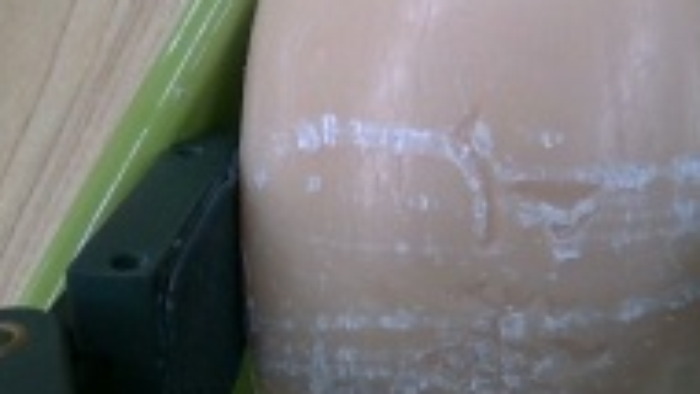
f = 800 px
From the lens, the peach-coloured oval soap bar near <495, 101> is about 0.072 m away.
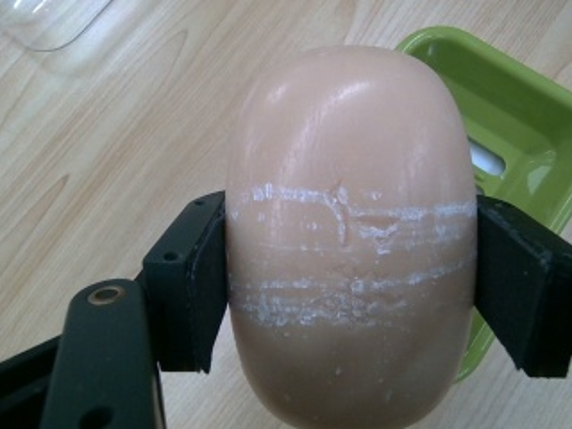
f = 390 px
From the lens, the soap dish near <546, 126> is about 0.156 m away.
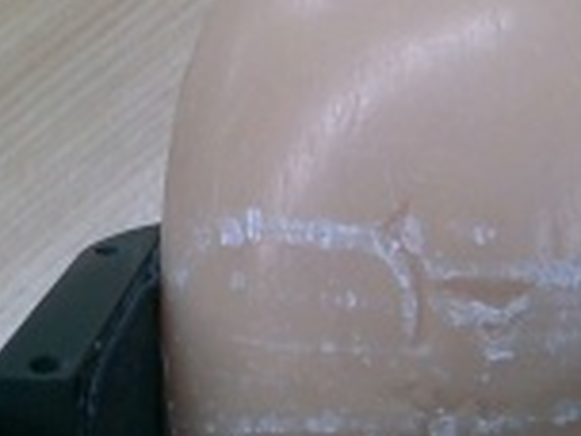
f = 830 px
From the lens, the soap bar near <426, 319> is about 0.072 m away.
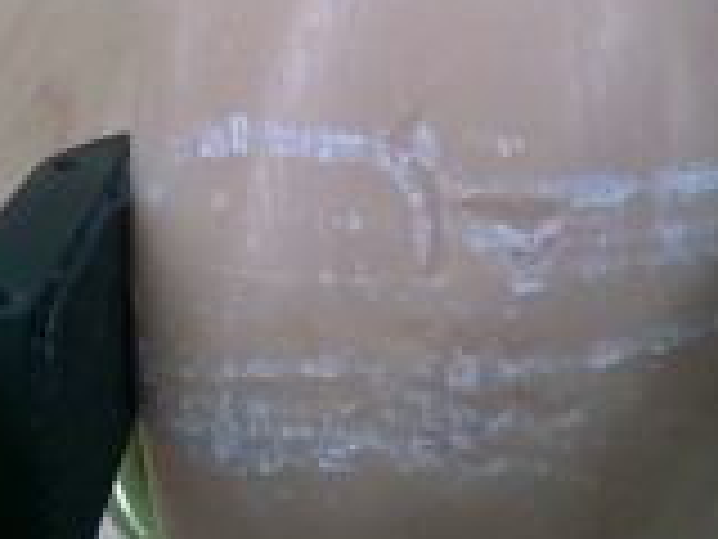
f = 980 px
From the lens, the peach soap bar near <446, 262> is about 0.074 m away.
